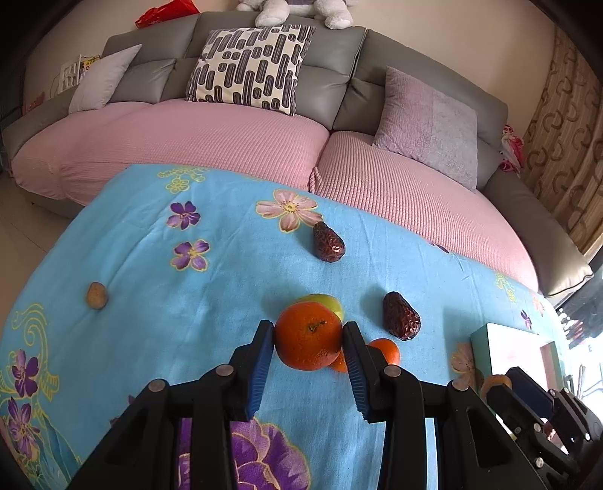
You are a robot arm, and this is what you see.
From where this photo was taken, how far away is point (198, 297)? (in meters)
About 0.192 meters.
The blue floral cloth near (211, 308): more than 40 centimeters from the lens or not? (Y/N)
N.
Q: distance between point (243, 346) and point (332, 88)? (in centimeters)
About 92.4 centimeters.
